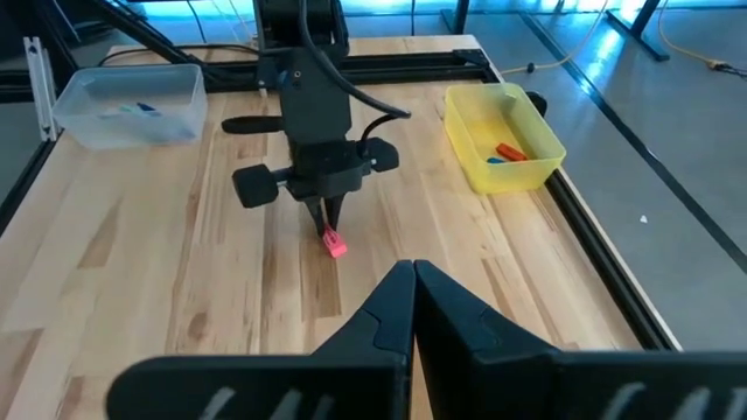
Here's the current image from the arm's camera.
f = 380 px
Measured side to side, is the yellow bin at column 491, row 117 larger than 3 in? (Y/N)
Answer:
Y
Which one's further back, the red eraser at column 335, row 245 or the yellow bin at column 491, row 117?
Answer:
The yellow bin
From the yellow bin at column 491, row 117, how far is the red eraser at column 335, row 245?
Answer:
0.373 m
